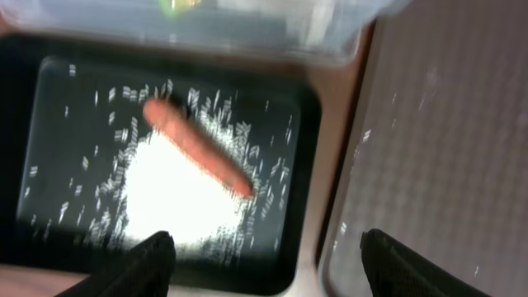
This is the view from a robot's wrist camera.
I'm about to grab the carrot seen at [195, 148]. How wide is it? Answer in a sentence. The span of the carrot seen at [195, 148] from edge to edge is 0.9 inches.
I want the one farther from the camera, the brown tray seen at [446, 141] or the carrot seen at [195, 148]. Answer in a sentence. From the camera's viewpoint, the farther of the brown tray seen at [446, 141] and the carrot seen at [195, 148] is the brown tray.
What does the carrot seen at [195, 148] measure lengthwise? Answer in a sentence. In real life, the carrot seen at [195, 148] is about 4.8 inches long.
Please tell me the depth of the black tray seen at [49, 141] as seen from the camera. Answer in a sentence. The black tray seen at [49, 141] sits 9.7 inches from the camera.
Estimate, in the real 3D scene, the distance from the brown tray seen at [446, 141] to the carrot seen at [195, 148]. Answer in a sentence. As the crow flies, the brown tray seen at [446, 141] to the carrot seen at [195, 148] is 9.6 inches.
